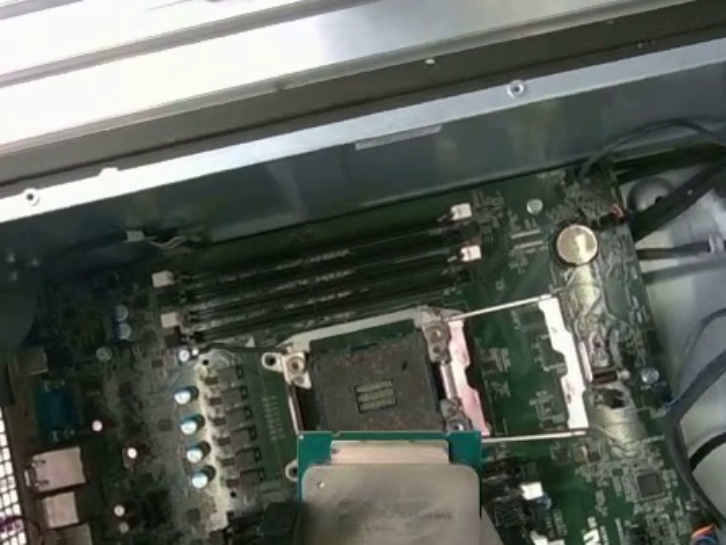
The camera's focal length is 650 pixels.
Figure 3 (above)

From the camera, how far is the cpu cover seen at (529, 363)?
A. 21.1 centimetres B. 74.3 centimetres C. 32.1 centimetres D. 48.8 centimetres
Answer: C
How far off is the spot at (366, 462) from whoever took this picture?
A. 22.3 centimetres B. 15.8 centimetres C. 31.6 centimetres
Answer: B
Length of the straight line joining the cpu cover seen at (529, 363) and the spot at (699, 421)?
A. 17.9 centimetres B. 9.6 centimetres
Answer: B
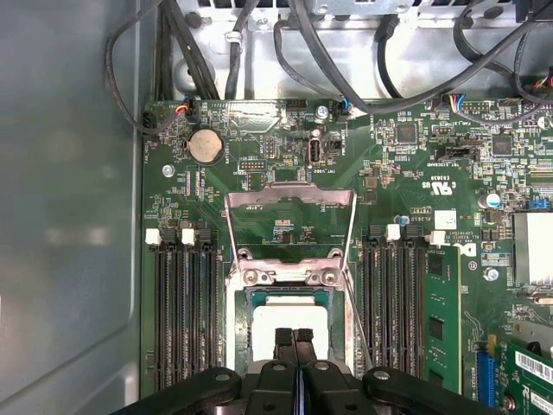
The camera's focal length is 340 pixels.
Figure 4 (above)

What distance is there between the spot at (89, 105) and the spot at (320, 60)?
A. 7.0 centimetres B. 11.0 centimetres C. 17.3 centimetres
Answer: B
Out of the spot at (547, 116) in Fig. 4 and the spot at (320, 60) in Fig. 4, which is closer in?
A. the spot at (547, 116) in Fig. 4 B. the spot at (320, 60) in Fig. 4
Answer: B
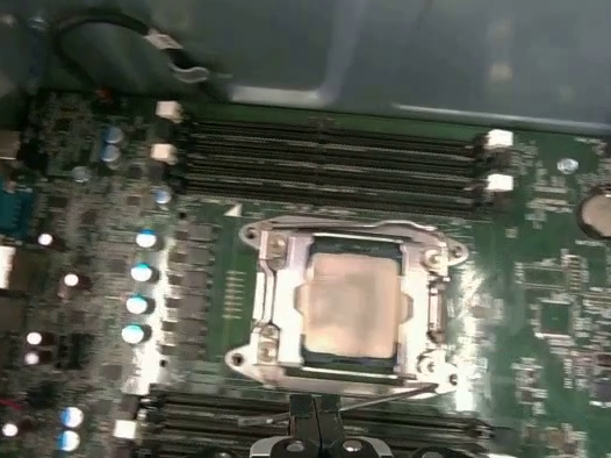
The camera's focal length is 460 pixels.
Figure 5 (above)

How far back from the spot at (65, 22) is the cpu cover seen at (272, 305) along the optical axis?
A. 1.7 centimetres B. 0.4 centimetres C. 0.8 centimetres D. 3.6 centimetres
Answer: D
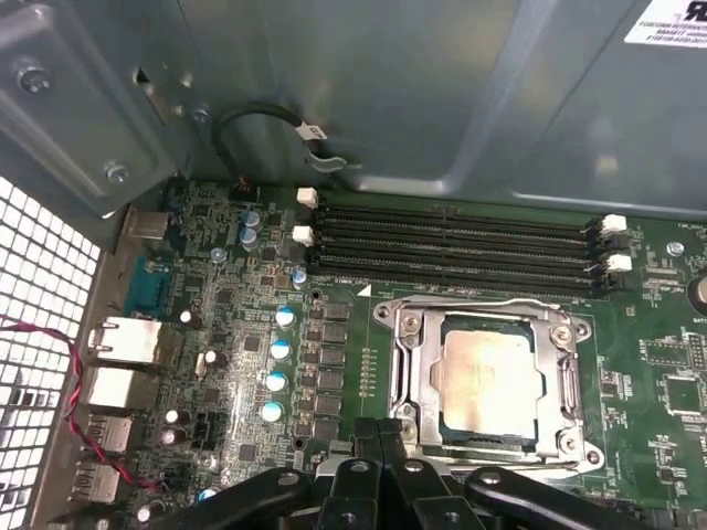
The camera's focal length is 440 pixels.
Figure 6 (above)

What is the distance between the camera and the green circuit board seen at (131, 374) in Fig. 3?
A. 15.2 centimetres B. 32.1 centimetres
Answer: B
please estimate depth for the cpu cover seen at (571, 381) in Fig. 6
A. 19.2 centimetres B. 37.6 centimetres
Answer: A
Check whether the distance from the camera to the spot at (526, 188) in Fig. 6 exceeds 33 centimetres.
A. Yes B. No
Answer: B
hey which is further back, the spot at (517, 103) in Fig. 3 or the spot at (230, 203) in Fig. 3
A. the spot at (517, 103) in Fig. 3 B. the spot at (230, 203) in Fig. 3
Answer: B
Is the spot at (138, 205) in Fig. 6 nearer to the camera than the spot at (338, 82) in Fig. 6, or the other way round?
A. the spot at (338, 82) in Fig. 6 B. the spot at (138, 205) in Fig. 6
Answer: A
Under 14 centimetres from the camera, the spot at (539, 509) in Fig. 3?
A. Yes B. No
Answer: B
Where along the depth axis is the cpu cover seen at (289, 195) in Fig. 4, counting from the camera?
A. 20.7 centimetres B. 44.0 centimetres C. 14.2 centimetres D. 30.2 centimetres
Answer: A
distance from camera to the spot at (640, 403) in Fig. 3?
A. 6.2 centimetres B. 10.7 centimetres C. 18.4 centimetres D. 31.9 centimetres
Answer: D
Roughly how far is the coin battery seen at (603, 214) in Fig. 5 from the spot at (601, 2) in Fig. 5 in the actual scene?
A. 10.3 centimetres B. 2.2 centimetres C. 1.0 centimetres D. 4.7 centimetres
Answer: A
